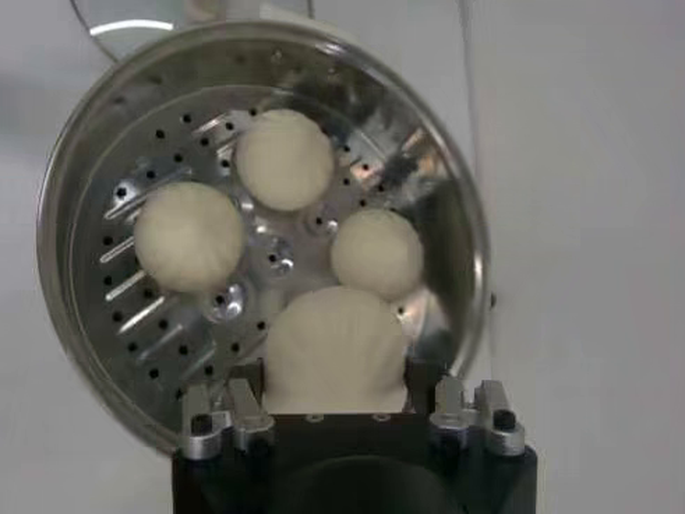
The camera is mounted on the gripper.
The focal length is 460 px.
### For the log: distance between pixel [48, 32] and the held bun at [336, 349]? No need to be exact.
48 cm

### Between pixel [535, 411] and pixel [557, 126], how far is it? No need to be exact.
42 cm

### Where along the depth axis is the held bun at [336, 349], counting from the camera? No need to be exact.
23 cm

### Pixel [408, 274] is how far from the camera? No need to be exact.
36 cm

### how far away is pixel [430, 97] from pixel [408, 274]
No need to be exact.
38 cm

